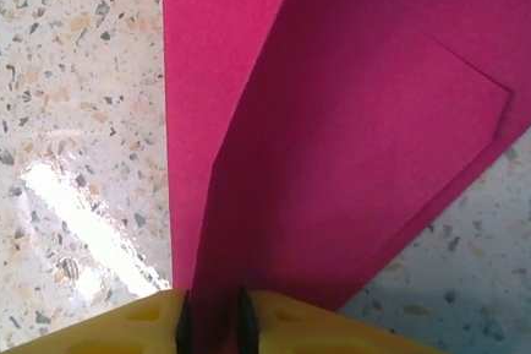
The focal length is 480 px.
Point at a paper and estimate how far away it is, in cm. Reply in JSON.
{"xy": [437, 20], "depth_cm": 8.5}
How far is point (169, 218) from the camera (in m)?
0.10
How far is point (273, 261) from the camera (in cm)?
9.2
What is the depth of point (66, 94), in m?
0.11
